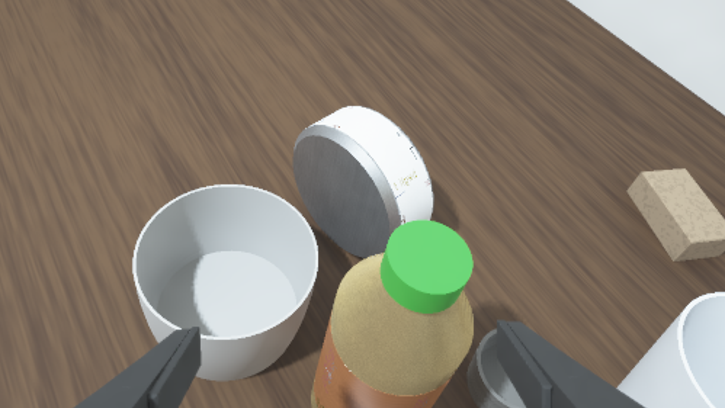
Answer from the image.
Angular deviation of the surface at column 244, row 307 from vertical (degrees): 90
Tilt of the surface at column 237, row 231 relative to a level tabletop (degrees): 83
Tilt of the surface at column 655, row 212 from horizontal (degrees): 90
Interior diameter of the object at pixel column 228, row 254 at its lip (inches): 3.3
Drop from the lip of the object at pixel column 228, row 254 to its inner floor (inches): 2.1
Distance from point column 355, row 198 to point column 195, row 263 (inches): 3.9
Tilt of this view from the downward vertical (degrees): 39
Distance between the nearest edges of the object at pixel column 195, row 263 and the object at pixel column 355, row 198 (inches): 1.2
